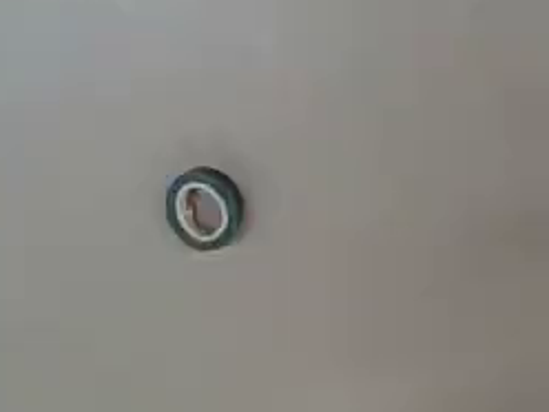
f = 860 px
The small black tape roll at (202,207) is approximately 54 mm in width.
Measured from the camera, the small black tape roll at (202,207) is 593 mm away.
